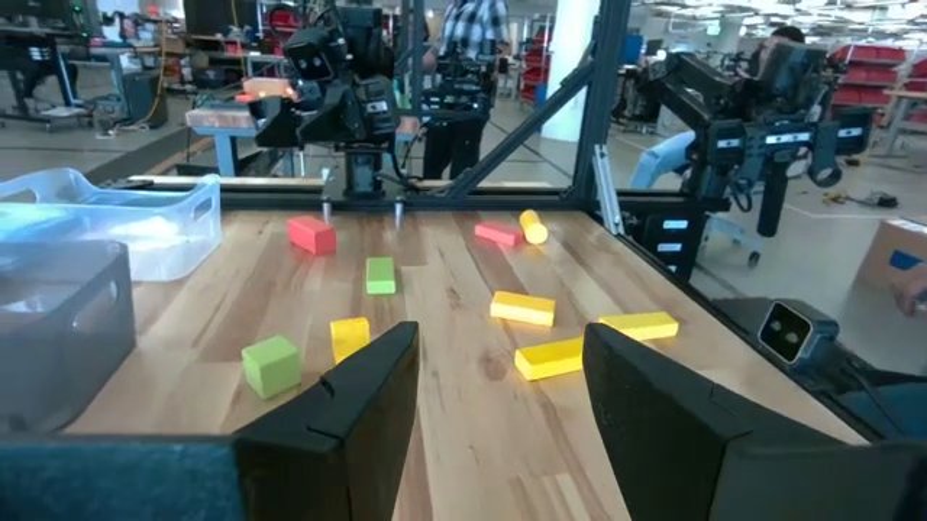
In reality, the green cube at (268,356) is 4.1 centimeters wide.
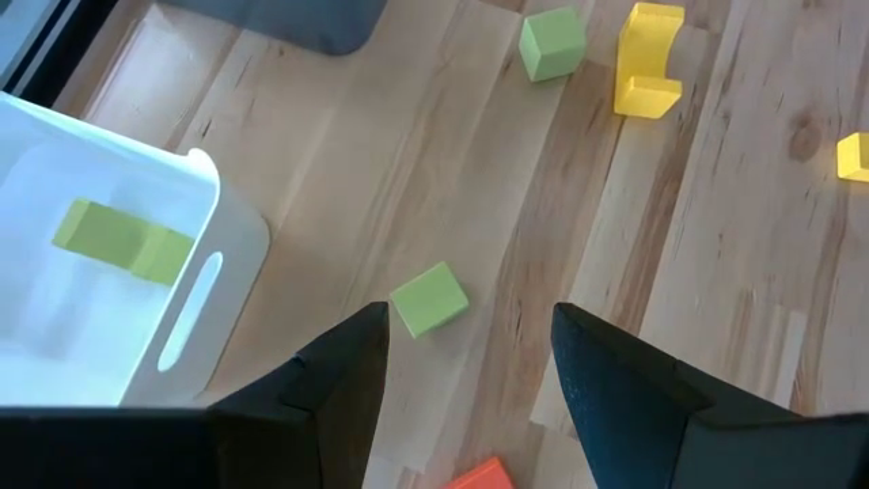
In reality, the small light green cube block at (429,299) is 3.6 centimeters wide.
